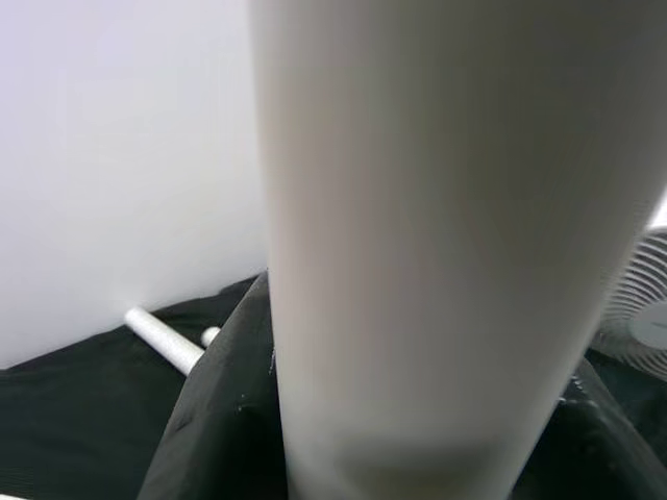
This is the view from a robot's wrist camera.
### Tell which is farther away: the surface at (243, 313) or the surface at (617, 155). Answer in a sentence.
The farther one is the surface at (243, 313).

### For this image, determine the depth of the surface at (508, 169). Give it in inches. Answer in a sentence.
It's roughly 1.9 in from the lens.

### What's the distance from my viewpoint to the surface at (446, 168), in inches? Tell me briefly.
Somewhere near 2.0 in.

